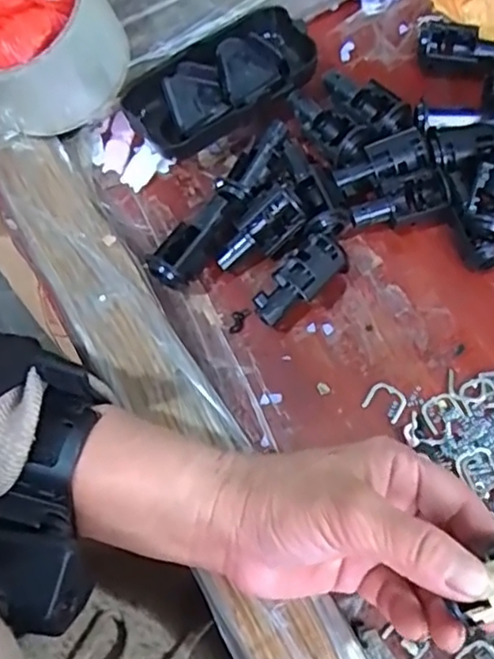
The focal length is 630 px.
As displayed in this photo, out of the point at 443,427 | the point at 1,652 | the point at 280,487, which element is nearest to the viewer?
the point at 1,652

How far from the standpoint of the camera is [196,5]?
364 mm

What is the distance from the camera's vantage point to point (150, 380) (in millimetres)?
306

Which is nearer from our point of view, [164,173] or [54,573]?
[54,573]

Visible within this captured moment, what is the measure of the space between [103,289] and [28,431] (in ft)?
0.327

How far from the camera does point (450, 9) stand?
381 millimetres

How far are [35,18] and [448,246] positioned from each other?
0.782 feet

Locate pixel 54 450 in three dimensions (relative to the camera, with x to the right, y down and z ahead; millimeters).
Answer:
(-73, 46, 246)

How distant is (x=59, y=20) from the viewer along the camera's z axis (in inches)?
12.73

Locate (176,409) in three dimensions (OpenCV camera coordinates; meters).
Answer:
(-0.032, 0.038, 0.299)

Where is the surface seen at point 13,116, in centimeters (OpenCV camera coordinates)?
(-12.5, -11.5, 35.4)

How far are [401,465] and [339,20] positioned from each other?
0.969 feet

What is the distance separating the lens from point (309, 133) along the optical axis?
344 millimetres

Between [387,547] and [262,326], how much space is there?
145mm

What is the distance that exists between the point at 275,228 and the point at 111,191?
0.096m

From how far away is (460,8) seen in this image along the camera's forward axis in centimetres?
38.2

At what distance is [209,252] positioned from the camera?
0.329 meters

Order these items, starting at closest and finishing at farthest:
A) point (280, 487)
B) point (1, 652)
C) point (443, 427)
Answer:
point (1, 652)
point (280, 487)
point (443, 427)

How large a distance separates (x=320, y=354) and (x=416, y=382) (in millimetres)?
51

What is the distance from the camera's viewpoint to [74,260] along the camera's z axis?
334 mm

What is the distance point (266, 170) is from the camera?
1.110 ft

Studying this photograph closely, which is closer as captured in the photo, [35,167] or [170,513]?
[170,513]

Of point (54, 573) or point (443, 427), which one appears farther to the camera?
point (443, 427)
